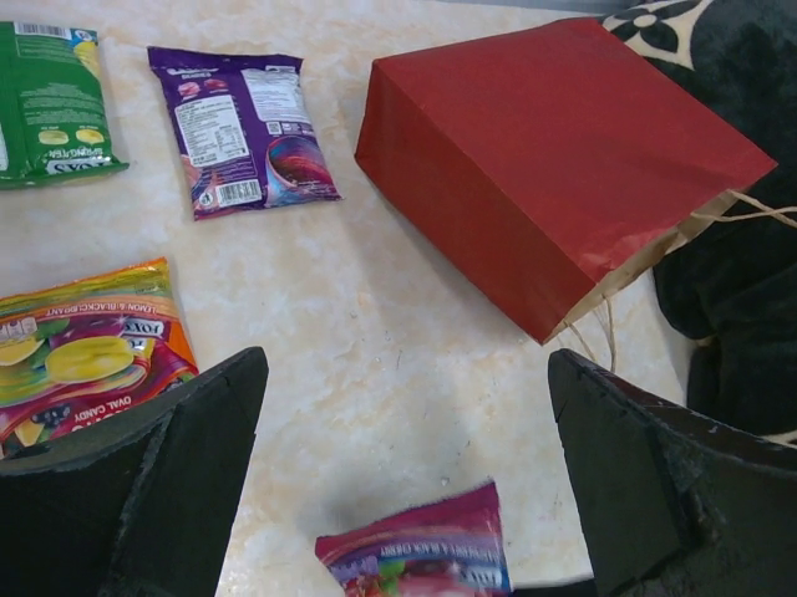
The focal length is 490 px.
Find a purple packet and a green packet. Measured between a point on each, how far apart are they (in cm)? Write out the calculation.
Purple packet: at (250, 152), depth ≈ 42.2 cm
Green packet: at (54, 123), depth ≈ 36.0 cm
Gap across the image ≈ 12.9 cm
Depth gap = 42.2 - 36.0 = 6.2 cm
Total distance = sqrt(gap across the image^2 + depth gap^2) = sqrt(12.9^2 + 6.2^2) = 14.3 cm
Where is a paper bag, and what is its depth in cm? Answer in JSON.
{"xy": [552, 162], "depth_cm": 40.0}
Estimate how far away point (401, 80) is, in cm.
40.2
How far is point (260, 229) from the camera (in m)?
0.440
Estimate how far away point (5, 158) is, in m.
0.346
